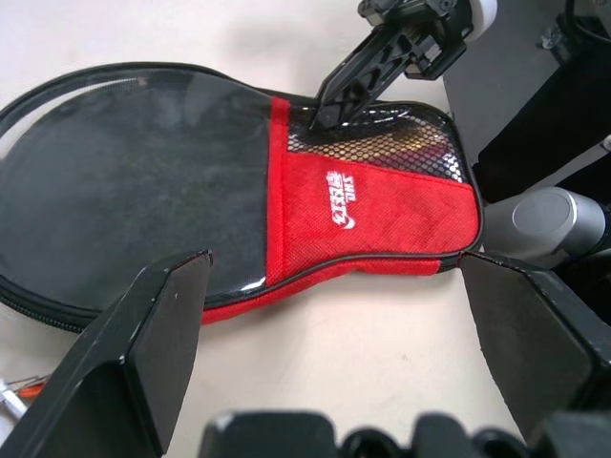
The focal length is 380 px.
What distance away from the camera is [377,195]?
0.212 m

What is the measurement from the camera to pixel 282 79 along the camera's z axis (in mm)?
298

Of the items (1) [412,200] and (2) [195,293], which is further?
(1) [412,200]

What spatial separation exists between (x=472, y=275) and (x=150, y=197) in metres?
0.154

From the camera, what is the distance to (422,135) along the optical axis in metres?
0.243

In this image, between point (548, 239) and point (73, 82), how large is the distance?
0.427 m

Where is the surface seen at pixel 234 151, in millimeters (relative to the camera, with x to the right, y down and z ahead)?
(-41, -46, 215)

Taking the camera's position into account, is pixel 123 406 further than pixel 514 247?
No

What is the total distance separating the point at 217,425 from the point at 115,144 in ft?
0.628

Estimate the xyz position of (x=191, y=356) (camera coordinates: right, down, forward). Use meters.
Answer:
(-0.026, 0.029, 0.086)

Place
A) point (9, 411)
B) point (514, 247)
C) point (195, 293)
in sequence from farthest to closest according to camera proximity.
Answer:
point (514, 247)
point (9, 411)
point (195, 293)

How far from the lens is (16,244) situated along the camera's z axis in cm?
16.1

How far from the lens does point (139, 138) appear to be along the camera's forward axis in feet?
0.679

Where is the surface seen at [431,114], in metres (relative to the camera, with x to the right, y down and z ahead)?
(0.085, -0.078, 0.253)

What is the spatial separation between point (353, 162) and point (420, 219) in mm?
51

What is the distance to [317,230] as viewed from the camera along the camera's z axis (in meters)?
0.192

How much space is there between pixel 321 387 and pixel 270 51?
0.273 m

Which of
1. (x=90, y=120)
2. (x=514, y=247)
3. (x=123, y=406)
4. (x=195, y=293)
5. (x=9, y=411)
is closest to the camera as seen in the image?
(x=123, y=406)

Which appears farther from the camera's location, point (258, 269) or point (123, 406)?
point (258, 269)

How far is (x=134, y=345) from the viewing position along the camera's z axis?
0.059m

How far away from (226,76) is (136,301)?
20.2 cm

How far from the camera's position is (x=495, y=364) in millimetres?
84

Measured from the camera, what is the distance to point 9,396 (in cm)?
15.6
